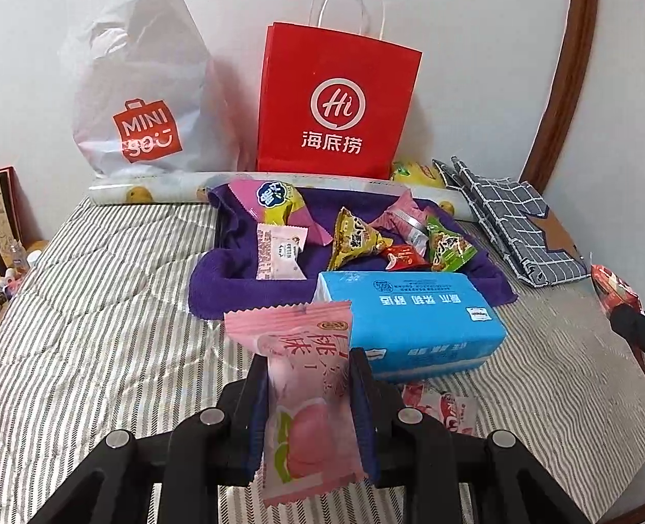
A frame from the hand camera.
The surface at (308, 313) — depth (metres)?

0.117 metres

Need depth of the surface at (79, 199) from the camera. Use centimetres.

52.6 centimetres

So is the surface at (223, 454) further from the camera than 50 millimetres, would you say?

yes

